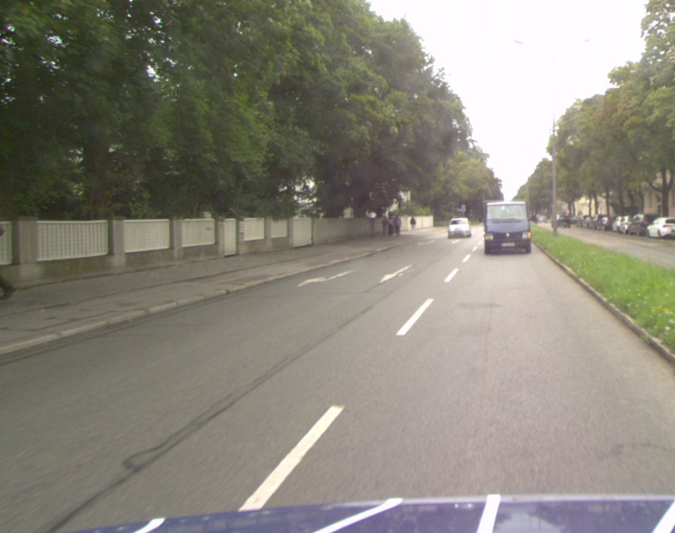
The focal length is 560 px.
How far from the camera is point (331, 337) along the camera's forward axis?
8.47 meters

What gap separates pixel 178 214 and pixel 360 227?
19.9m

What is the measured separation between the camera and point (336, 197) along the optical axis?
38983 mm

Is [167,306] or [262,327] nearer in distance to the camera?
[262,327]

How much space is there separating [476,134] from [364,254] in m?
14.4

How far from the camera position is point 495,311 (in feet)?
30.9

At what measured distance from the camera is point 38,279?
14.8 m

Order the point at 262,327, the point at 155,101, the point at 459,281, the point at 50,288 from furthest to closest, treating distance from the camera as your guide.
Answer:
the point at 50,288, the point at 459,281, the point at 155,101, the point at 262,327

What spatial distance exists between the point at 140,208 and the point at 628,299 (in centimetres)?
1452

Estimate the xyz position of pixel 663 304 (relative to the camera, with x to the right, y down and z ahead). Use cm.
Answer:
(464, 60, 720)

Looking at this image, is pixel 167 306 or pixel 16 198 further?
pixel 16 198

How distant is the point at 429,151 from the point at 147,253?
27.1 metres

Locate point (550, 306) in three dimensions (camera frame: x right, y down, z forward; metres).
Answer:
(3.79, 0.75, 9.49)

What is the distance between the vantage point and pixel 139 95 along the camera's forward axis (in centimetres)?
1100

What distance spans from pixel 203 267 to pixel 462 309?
38.5ft

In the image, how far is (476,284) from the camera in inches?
510

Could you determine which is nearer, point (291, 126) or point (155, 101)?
point (155, 101)

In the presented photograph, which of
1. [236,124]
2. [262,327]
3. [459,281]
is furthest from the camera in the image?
[236,124]

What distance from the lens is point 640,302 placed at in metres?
7.38

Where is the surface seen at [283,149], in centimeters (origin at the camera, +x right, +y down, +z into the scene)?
(-206, -516, 2583)

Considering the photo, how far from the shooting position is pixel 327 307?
1156cm

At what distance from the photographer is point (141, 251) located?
18436 millimetres

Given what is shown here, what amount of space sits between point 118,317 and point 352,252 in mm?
16624
